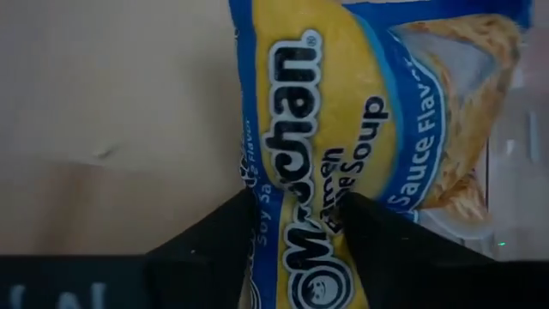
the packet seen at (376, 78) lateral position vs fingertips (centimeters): 2 to the right
